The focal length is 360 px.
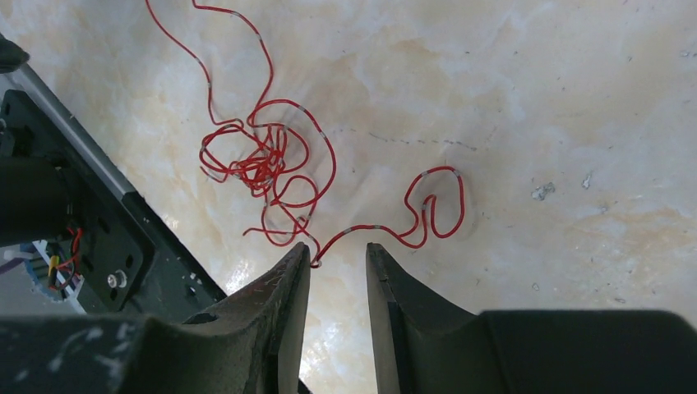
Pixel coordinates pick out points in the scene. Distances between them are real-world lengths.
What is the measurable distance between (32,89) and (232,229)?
23.2 centimetres

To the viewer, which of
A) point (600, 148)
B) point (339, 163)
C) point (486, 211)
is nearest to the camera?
point (600, 148)

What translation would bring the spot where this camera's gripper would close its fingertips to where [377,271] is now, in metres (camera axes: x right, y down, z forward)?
(0.013, 0.001, -0.043)

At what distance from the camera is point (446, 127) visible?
0.15 metres

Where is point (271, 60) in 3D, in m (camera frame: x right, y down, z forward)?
(-0.041, -0.073, 0.187)

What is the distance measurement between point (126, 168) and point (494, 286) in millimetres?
249

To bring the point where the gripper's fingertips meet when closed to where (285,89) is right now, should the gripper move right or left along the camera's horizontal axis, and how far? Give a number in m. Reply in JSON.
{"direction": "left", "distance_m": 0.029}

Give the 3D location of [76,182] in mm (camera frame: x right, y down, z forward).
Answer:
(-202, -13, 261)

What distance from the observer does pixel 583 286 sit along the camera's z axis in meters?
0.14

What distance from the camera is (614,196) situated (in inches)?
5.11

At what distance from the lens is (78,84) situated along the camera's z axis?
0.26 meters

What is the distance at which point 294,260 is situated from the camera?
0.12m

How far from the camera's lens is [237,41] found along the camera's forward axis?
0.20 meters

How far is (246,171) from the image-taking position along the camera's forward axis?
0.670 ft

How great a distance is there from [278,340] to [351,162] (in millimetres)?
111

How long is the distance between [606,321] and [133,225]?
11.00 inches

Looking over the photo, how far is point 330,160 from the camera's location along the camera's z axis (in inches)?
7.07

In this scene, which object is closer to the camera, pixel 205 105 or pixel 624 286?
pixel 624 286

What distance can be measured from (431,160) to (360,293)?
0.08 m

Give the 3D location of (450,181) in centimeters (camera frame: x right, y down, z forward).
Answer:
(4.4, -0.8, 15.5)

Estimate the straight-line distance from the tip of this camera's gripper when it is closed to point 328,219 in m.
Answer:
0.04

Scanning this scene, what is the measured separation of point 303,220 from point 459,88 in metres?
0.10

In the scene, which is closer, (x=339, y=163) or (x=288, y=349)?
(x=288, y=349)

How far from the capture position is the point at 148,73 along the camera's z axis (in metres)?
0.23

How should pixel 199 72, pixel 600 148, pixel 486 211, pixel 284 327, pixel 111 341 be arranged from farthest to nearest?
1. pixel 199 72
2. pixel 486 211
3. pixel 600 148
4. pixel 284 327
5. pixel 111 341

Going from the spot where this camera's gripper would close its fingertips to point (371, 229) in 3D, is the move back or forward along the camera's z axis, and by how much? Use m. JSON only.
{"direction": "forward", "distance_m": 0.026}
